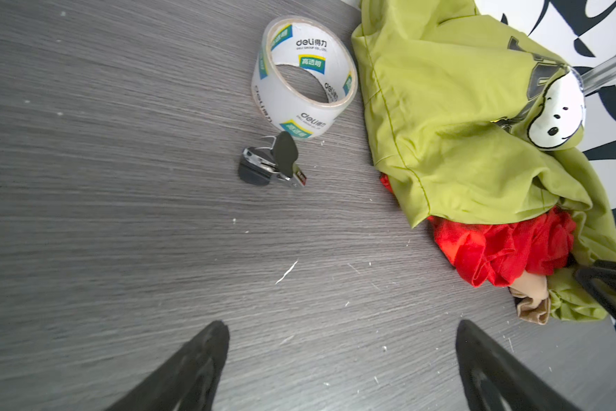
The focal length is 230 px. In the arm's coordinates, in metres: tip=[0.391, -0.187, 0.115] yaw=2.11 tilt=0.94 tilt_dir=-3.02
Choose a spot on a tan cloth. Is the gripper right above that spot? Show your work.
Tan cloth: pixel (529, 287)
Where the gripper would land: (270, 320)
Gap right in the picture ≈ 0.324 m
Gap up in the picture ≈ 0.025 m
Picture right, in the arm's axes = (cos(yaw), sin(yaw)) = (cos(2.11), sin(2.11)) = (-0.513, 0.858)
Picture up, in the arm's axes = (-sin(yaw), cos(yaw)) = (-0.858, -0.513)
Move = gap right · picture right + gap up · picture up = 0.324 · (-0.513, 0.858) + 0.025 · (-0.858, -0.513) = (-0.188, 0.265) m
Goal = tip + move = (0.391, -0.187) + (-0.188, 0.265) = (0.203, 0.078) m
Distance to move = √((-0.188)² + 0.265²) = 0.325 m
Lined up (within 0.02 m)? 0.325 ≥ 0.02, so no
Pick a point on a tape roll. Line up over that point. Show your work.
Tape roll: pixel (298, 42)
Where the gripper would land: (270, 320)
Gap right in the picture ≈ -0.005 m (measured in the arm's xy plane; from this camera angle, the point appears right of the landing spot)
Gap up in the picture ≈ 0.229 m
Picture right, in the arm's axes = (cos(yaw), sin(yaw)) = (cos(2.11), sin(2.11)) = (-0.513, 0.858)
Picture up, in the arm's axes = (-sin(yaw), cos(yaw)) = (-0.858, -0.513)
Move = gap right · picture right + gap up · picture up = -0.005 · (-0.513, 0.858) + 0.229 · (-0.858, -0.513) = (-0.194, -0.122) m
Goal = tip + move = (0.391, -0.187) + (-0.194, -0.122) = (0.197, -0.309) m
Distance to move = √((-0.194)² + (-0.122)²) = 0.229 m
Already lined up (within 0.02 m)? 0.229 ≥ 0.02, so no
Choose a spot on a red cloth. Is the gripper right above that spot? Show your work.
Red cloth: pixel (492, 253)
Where the gripper would land: (270, 320)
Gap right in the picture ≈ 0.250 m
Gap up in the picture ≈ 0.060 m
Picture right, in the arm's axes = (cos(yaw), sin(yaw)) = (cos(2.11), sin(2.11)) = (-0.513, 0.858)
Picture up, in the arm's axes = (-sin(yaw), cos(yaw)) = (-0.858, -0.513)
Move = gap right · picture right + gap up · picture up = 0.250 · (-0.513, 0.858) + 0.060 · (-0.858, -0.513) = (-0.180, 0.184) m
Goal = tip + move = (0.391, -0.187) + (-0.180, 0.184) = (0.211, -0.003) m
Distance to move = √((-0.180)² + 0.184²) = 0.257 m
Lined up (within 0.02 m)? 0.257 ≥ 0.02, so no
